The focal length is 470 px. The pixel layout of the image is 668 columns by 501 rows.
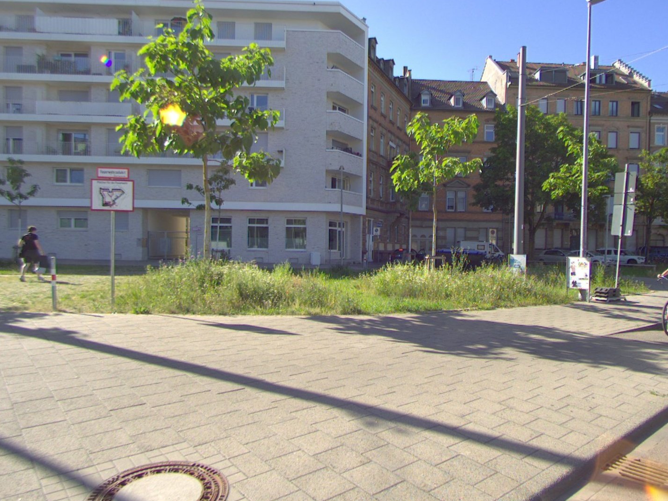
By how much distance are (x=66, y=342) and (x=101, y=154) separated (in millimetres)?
31993

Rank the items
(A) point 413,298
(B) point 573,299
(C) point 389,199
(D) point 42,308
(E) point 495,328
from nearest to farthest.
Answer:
(E) point 495,328 → (D) point 42,308 → (A) point 413,298 → (B) point 573,299 → (C) point 389,199

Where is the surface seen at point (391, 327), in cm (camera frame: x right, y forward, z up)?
(97, 774, -124)

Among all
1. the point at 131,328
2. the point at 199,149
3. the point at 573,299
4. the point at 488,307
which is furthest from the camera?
the point at 573,299

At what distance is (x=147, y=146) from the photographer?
11.2m

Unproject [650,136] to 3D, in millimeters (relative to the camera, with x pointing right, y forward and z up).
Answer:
(34409, 49852, 11928)

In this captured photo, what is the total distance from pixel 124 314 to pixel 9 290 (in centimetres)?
558

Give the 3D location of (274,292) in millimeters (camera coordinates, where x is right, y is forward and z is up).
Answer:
(-1303, 10312, -886)

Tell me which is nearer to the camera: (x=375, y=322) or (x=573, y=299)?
(x=375, y=322)

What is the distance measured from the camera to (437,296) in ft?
38.1

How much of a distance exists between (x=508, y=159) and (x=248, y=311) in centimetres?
2755

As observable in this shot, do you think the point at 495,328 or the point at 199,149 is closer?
the point at 495,328

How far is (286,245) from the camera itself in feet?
114

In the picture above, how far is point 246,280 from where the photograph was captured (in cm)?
1011

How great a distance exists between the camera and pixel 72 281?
14655mm

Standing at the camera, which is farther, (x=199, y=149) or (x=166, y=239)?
(x=166, y=239)

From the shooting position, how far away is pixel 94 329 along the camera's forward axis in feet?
22.3

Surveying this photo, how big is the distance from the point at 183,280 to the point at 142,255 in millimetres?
27729

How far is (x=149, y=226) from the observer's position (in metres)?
36.1

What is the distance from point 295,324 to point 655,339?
6.15 m

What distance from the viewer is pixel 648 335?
8.23 meters

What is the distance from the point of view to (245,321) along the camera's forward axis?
7.78m

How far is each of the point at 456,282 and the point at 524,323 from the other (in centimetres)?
341
